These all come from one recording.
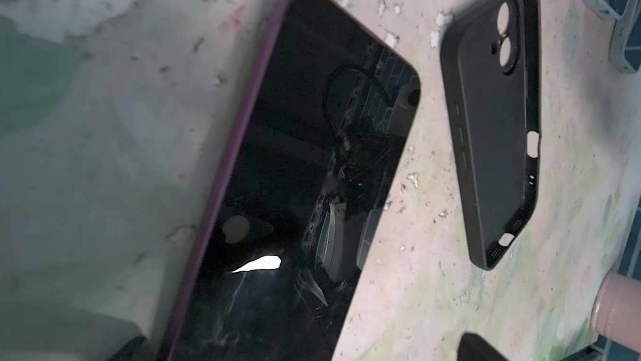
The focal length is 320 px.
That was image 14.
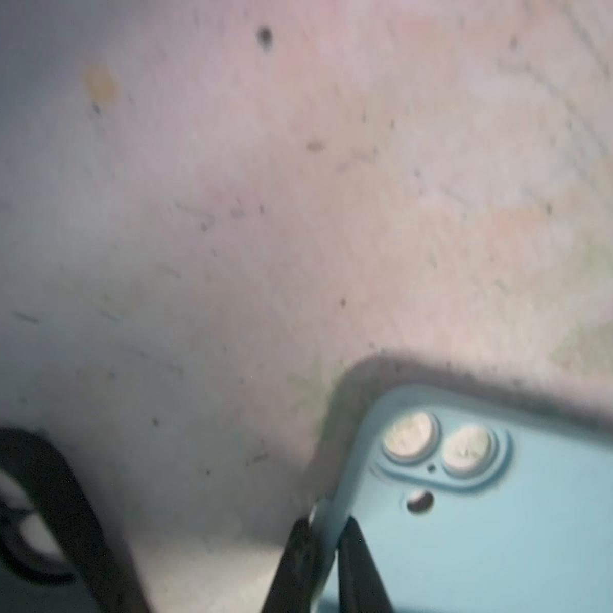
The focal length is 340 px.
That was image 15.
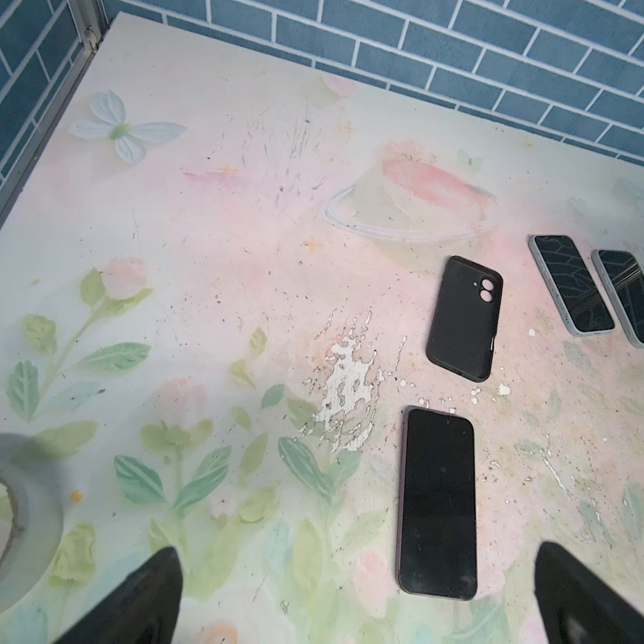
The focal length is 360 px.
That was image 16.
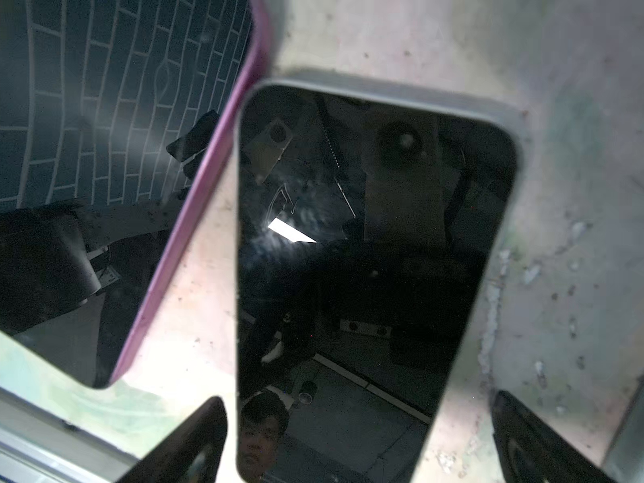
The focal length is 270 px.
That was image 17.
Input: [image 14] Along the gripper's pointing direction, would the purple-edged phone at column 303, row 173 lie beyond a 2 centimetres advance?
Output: yes
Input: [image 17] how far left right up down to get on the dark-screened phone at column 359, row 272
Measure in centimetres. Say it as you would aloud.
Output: zero centimetres right, four centimetres up
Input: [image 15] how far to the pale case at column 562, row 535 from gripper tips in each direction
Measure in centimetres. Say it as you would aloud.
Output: seven centimetres right, one centimetre down, one centimetre forward
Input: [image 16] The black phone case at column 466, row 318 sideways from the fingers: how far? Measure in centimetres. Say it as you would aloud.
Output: thirteen centimetres right
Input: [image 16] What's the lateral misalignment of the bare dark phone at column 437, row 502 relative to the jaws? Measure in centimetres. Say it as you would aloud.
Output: eight centimetres right
